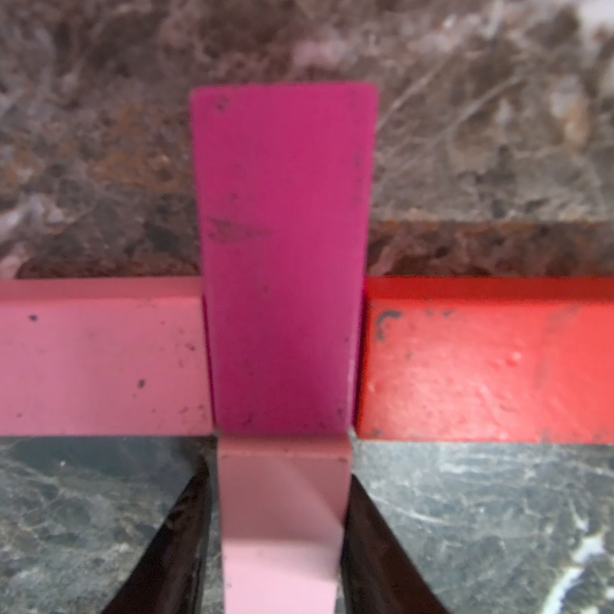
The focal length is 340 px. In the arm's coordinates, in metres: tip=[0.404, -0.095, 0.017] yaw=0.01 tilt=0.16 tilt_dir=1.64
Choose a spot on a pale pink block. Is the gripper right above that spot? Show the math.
Pale pink block: at (282, 532)
Going straight down, the gripper lands at: (271, 492)
Gap right in the picture ≈ 0.003 m
Gap up in the picture ≈ 0.006 m, after correcting for the viewing angle (in raw pixels, the point is below the landing spot)
Picture right, in the arm's axes = (cos(yaw), sin(yaw)) = (cos(0.01), sin(0.01)) = (1.000, 0.010)
Picture up, in the arm's axes = (-sin(yaw), cos(yaw)) = (-0.010, 1.000)
Move = gap right × picture right + gap up × picture up = 0.003 × (1.000, 0.010) + 0.006 × (-0.010, 1.000) = (0.003, 0.006) m
New position = tip + move = (0.404, -0.095) + (0.003, 0.006) = (0.407, -0.089) m
Length of the move = √(0.003² + 0.006²) = 0.007 m
Lined up (within 0.02 m)? 0.007 < 0.02, so yes
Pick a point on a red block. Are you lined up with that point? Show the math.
Red block: at (521, 367)
Going straight down, the gripper lands at: (271, 492)
Gap right in the picture ≈ 0.048 m
Gap up in the picture ≈ 0.046 m
Picture right, in the arm's axes = (cos(yaw), sin(yaw)) = (cos(0.01), sin(0.01)) = (1.000, 0.010)
Picture up, in the arm's axes = (-sin(yaw), cos(yaw)) = (-0.010, 1.000)
Move = gap right × picture right + gap up × picture up = 0.048 × (1.000, 0.010) + 0.046 × (-0.010, 1.000) = (0.048, 0.046) m
New position = tip + move = (0.404, -0.095) + (0.048, 0.046) = (0.452, -0.049) m
Length of the move = √(0.048² + 0.046²) = 0.066 m
Lined up (within 0.02 m)? 0.066 ≥ 0.02, so no
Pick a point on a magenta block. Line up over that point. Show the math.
Magenta block: at (282, 256)
Going straight down, the gripper lands at: (271, 492)
Gap right in the picture ≈ 0.003 m
Gap up in the picture ≈ 0.066 m
Picture right, in the arm's axes = (cos(yaw), sin(yaw)) = (cos(0.01), sin(0.01)) = (1.000, 0.010)
Picture up, in the arm's axes = (-sin(yaw), cos(yaw)) = (-0.010, 1.000)
Move = gap right × picture right + gap up × picture up = 0.003 × (1.000, 0.010) + 0.066 × (-0.010, 1.000) = (0.002, 0.066) m
New position = tip + move = (0.404, -0.095) + (0.002, 0.066) = (0.406, -0.029) m
Length of the move = √(0.002² + 0.066²) = 0.066 m
Already lined up (within 0.02 m)? 0.066 ≥ 0.02, so no
